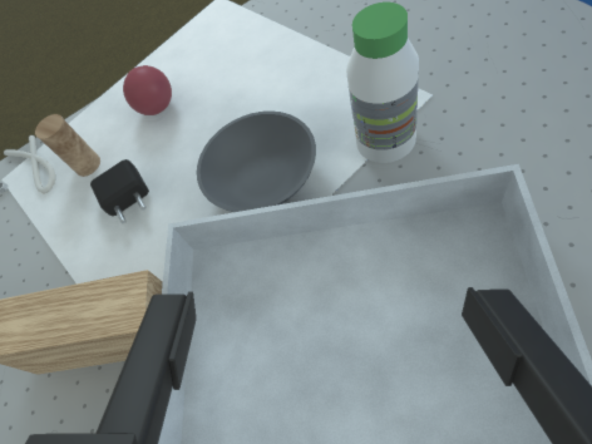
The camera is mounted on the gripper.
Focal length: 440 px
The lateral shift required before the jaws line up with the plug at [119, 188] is 139 millimeters to the left.
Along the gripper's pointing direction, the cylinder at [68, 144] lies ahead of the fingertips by 243 millimeters.
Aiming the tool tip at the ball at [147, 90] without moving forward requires 125 millimeters to the left and 24 millimeters up.
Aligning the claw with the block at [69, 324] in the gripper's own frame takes 142 millimeters to the left and 83 millimeters down.
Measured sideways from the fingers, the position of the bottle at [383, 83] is 47 millimeters to the right.
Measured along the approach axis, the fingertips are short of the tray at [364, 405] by 55 millimeters.
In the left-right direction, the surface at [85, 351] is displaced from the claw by 136 millimeters to the left.
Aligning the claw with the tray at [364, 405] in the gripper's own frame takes 34 millimeters to the right and 110 millimeters down.
